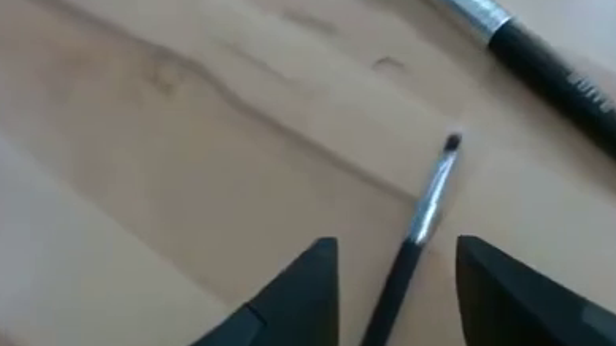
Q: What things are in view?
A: Two brushes, gripper fingers, a tabletop
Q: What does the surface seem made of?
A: Light wood
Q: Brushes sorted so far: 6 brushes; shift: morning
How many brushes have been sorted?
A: 6 brushes have been sorted so far.
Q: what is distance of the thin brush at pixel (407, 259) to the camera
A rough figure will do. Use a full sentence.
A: The thin brush at pixel (407, 259) appears at a camera distance of 15 centimeters.
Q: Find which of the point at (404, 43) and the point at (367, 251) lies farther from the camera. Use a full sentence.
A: Of the point at (404, 43) and the point at (367, 251), the one farther from the camera is the point at (404, 43).
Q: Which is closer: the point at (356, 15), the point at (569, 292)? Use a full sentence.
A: Between the point at (356, 15) and the point at (569, 292), the one more in the foreground is the point at (569, 292).
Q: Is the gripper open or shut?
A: Open
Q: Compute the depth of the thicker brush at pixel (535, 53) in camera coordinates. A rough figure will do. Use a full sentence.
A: In camera coordinates, the thicker brush at pixel (535, 53) has a depth of 16 centimeters.
